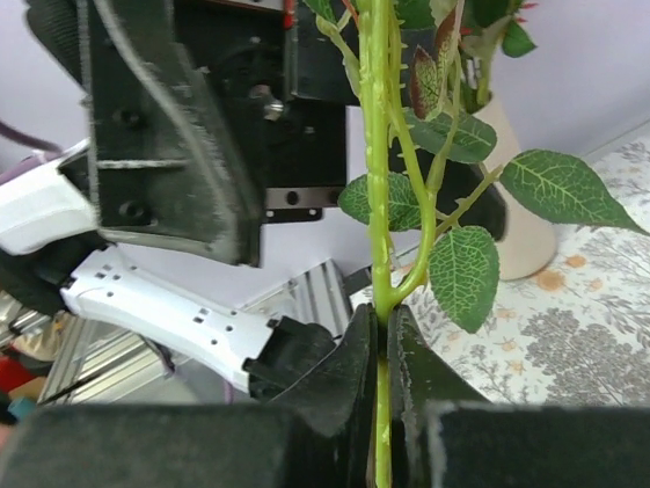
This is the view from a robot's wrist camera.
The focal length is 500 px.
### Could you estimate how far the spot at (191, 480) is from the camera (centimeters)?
~3.1 centimeters.

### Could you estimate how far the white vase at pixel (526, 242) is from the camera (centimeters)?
~55.9 centimeters.

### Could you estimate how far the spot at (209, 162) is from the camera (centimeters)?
~13.1 centimeters.

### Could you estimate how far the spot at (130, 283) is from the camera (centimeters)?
~49.2 centimeters.

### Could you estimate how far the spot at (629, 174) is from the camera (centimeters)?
~60.9 centimeters.

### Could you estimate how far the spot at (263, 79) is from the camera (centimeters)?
~20.4 centimeters.

